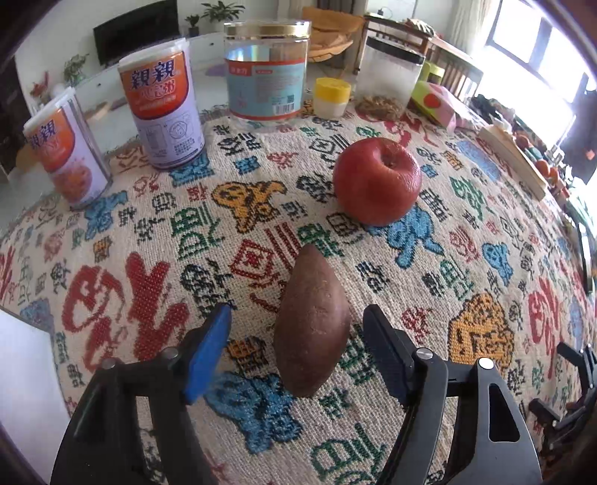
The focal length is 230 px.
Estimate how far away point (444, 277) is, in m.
0.156
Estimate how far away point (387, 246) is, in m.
0.166
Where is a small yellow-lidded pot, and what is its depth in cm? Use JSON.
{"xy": [332, 97], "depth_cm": 22.8}
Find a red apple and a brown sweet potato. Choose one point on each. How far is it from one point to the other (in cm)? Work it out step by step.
Red apple: pixel (376, 181), depth ≈ 13.4 cm
Brown sweet potato: pixel (311, 328), depth ≈ 10.2 cm
Difference across the image ≈ 9.0 cm
Depth difference = 13.4 - 10.2 = 3.2 cm
Straight-line distance = sqrt(difference across the image^2 + depth difference^2) = sqrt(9.0^2 + 3.2^2) = 9.6 cm
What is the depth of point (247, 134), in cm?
22.4
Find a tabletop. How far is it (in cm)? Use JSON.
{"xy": [466, 261], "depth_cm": 16.6}
